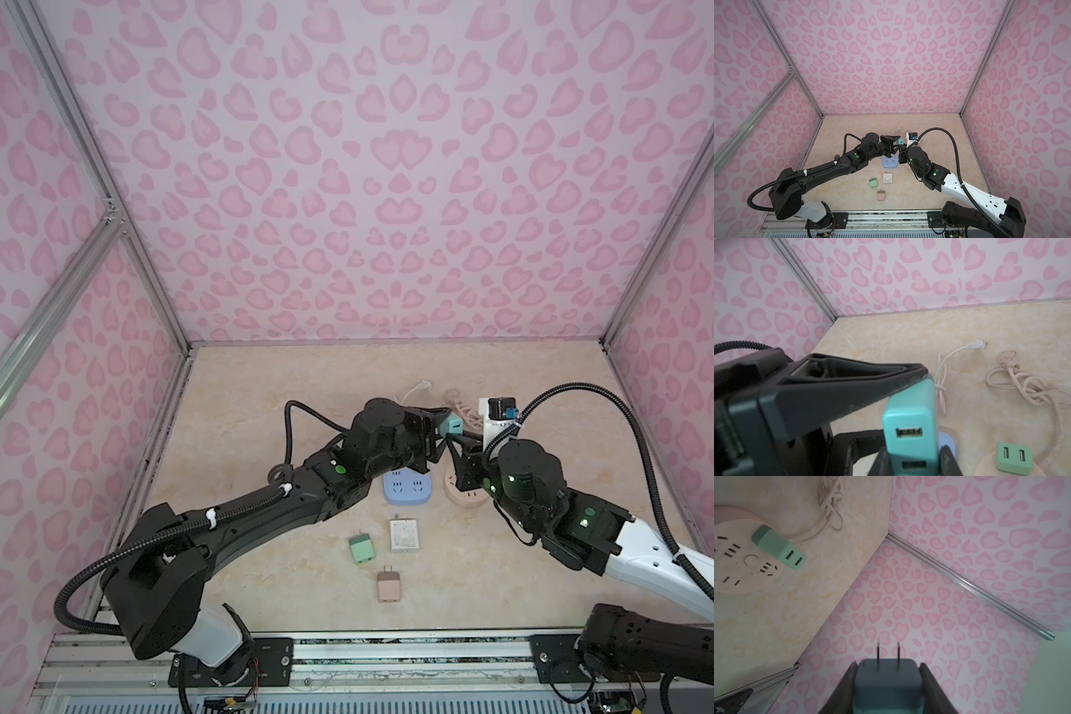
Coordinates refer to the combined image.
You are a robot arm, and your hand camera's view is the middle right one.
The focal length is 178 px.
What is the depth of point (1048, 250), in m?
0.425
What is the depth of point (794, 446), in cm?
8.4
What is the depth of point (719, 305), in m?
0.520
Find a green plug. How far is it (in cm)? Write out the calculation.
Pixel: (1014, 458)
Edge pixels: (1011, 473), (1017, 444)
Size in pixels = sqrt((1017 - 1011)**2 + (473 - 444)**2) = 30 px
Real size ~ 3.9 cm
Depth = focal length * real size / size in pixels = 178 * 3.9 / 30 = 23.1 cm
